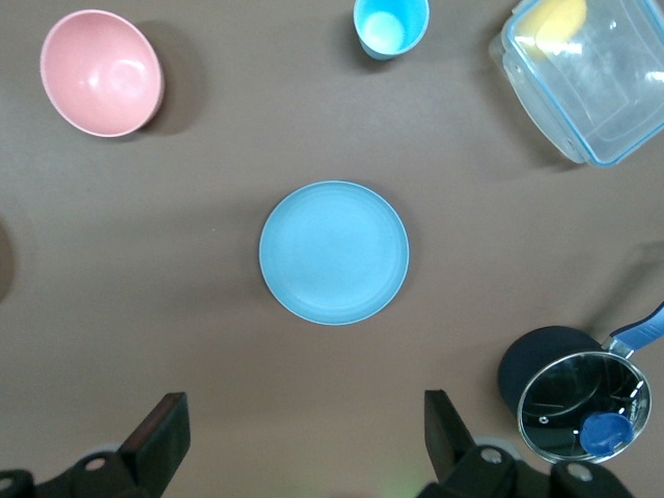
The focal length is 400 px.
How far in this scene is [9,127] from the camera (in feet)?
1.72

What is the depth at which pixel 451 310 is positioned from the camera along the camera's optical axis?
580 millimetres

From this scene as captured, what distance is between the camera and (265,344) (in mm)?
598

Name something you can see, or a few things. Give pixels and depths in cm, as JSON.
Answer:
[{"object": "blue plate", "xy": [334, 252], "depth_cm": 56.0}]

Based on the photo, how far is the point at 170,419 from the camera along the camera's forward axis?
13.3 cm

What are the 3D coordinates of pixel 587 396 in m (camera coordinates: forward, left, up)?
(0.562, -0.358, -0.207)

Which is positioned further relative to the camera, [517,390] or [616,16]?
[517,390]

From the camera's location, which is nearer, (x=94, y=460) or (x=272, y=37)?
(x=94, y=460)

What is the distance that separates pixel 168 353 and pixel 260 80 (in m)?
0.41

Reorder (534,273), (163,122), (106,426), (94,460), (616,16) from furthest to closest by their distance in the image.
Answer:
(106,426)
(534,273)
(163,122)
(616,16)
(94,460)

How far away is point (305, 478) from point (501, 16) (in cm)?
72.8

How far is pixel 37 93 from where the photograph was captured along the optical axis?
51.5 centimetres

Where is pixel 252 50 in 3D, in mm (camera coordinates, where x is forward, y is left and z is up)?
(498, 102, 250)

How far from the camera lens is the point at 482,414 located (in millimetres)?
622

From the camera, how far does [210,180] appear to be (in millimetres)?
540

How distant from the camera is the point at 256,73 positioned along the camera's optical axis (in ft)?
1.66

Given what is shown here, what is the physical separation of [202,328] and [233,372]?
0.277 ft

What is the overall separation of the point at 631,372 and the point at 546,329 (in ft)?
0.37
